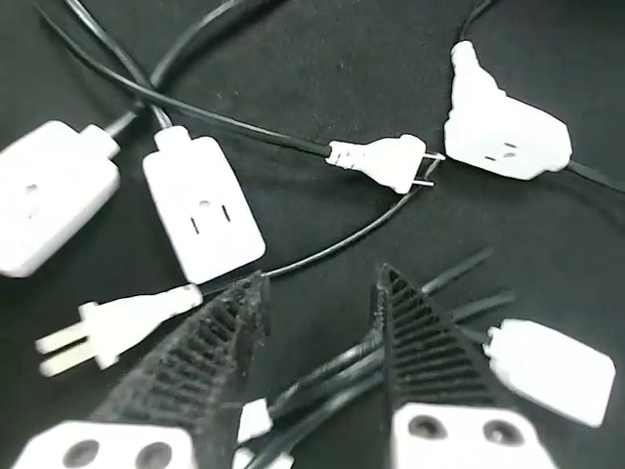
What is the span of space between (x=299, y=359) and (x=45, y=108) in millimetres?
137

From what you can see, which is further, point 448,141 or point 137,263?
point 448,141

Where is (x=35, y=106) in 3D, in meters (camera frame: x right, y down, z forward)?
(-0.101, -0.045, 0.166)

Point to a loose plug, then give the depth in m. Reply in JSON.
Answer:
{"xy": [386, 161], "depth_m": 0.183}

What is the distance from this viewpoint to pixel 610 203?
0.238m

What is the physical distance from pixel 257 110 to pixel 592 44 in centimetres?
19.9

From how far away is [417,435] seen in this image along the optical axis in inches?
2.92

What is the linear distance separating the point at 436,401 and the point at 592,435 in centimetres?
19.0

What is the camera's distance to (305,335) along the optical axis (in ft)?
0.600

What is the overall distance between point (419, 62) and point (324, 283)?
11.7 centimetres

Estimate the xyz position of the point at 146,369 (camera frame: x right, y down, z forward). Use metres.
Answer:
(-0.032, 0.029, 0.090)

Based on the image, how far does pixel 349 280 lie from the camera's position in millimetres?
191

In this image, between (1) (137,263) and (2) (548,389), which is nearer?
(1) (137,263)

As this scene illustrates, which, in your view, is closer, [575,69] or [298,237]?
[298,237]

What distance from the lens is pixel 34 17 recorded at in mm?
170

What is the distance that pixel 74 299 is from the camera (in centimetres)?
16.1

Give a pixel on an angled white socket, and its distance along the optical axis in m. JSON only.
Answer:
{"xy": [503, 128], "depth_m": 0.193}

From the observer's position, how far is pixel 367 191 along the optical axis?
0.654 ft

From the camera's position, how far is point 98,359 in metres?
0.161
